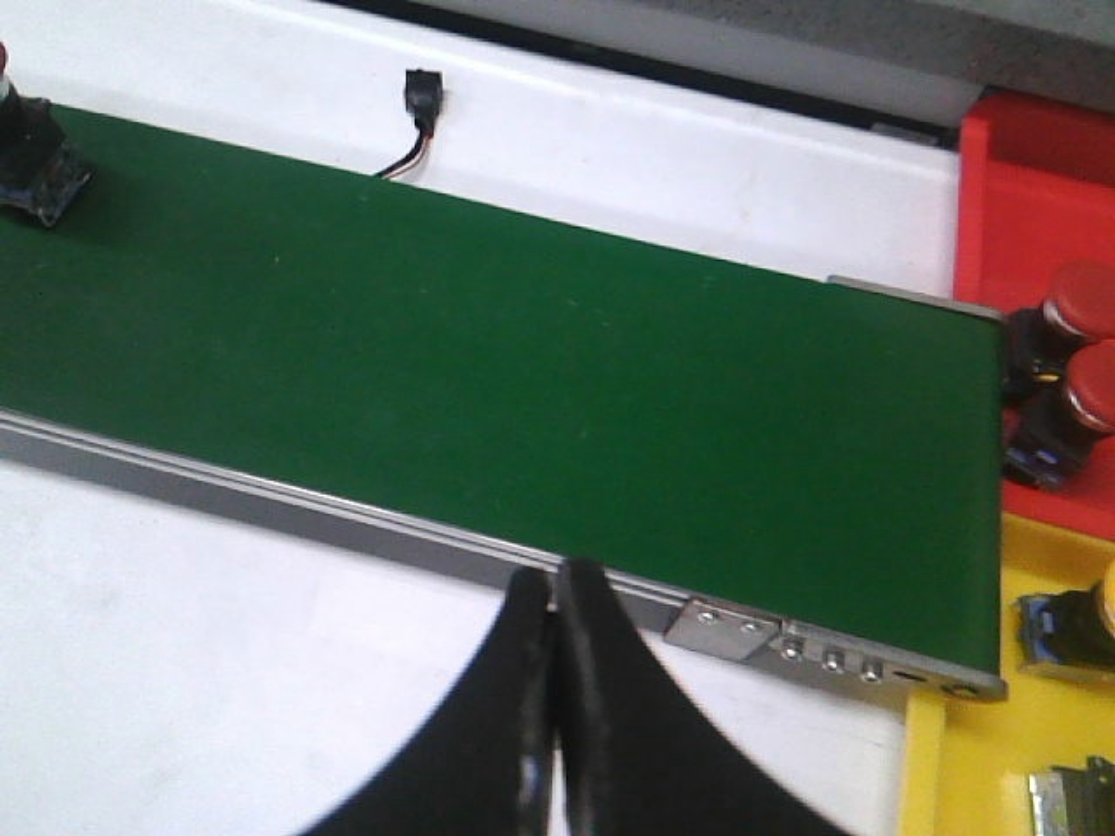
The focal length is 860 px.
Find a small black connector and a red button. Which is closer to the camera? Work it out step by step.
Small black connector: at (424, 94), depth ≈ 48.4 cm
Red button: at (1089, 382), depth ≈ 34.4 cm
Compare the depths: 34.4 < 48.4
Closer to the camera: red button
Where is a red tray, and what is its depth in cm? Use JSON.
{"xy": [1035, 155], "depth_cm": 48.5}
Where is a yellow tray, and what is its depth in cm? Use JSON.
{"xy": [973, 753], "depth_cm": 35.0}
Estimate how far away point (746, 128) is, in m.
0.503
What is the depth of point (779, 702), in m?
0.359
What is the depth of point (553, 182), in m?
0.478
